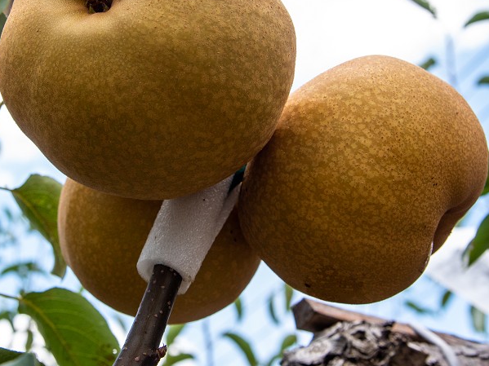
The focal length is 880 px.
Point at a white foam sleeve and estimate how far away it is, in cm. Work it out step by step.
Pixel: (187, 231)
Edges: (145, 280), (232, 176)
Apparent size = sqrt((232 - 145)^2 + (280 - 176)^2) = 136 px
Real size ≈ 4.9 cm
Distance = focal length * real size / apparent size = 880 * 4.9 / 136 = 31.7 cm
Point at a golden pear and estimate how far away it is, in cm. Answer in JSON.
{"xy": [146, 51], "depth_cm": 27.7}
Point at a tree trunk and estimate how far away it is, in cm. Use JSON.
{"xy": [410, 355], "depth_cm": 46.9}
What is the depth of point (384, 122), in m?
0.316
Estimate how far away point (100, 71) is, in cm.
27.8
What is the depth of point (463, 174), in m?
0.322
